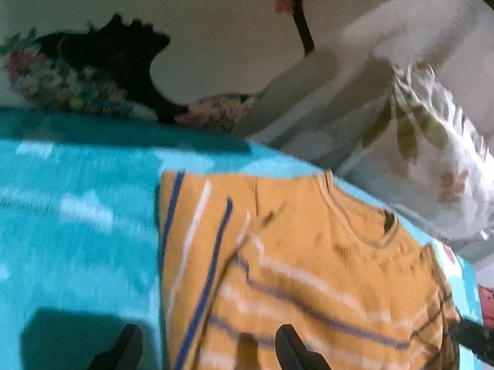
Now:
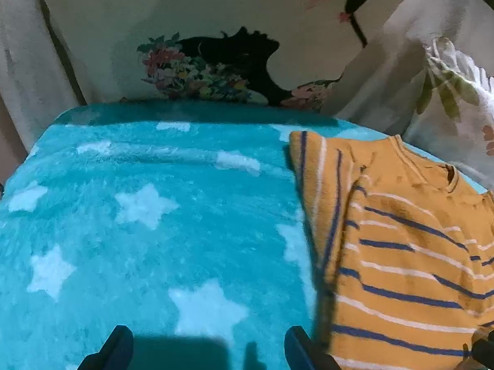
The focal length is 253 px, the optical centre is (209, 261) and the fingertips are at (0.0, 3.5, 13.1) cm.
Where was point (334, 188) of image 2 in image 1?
[207, 262]
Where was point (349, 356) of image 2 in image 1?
out of view
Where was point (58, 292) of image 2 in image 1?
out of view
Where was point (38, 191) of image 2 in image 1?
out of view
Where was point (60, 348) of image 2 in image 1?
out of view
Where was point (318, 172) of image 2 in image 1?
[186, 238]
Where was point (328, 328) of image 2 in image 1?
out of view
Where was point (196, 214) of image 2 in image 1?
[26, 289]
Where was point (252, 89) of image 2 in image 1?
[136, 101]
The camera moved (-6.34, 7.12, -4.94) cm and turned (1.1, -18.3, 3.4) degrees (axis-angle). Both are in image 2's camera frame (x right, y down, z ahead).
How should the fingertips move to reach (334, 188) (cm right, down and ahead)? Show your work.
Match in image 1: (207, 262)
Lens distortion: too large to triangulate
Depth: about 19.6 cm
Right of the camera: about 11.0 cm
Down from the camera: about -6.5 cm
Offset = (right, down, depth) - fingertips = (11.0, -6.5, 19.6) - (0.0, 3.5, 13.1) = (11.0, -10.0, 6.5) cm
Is that point where the fingertips would close? no
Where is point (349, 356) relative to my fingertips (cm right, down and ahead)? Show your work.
Match in image 1: out of view, so can't triangulate
Depth: about 13.9 cm
Right of the camera: about 9.1 cm
Down from the camera: about 6.2 cm
Offset = (right, down, depth) - fingertips = (9.1, 6.2, 13.9) - (0.0, 3.5, 13.1) = (9.1, 2.7, 0.8) cm
Is that point where the fingertips would close? no
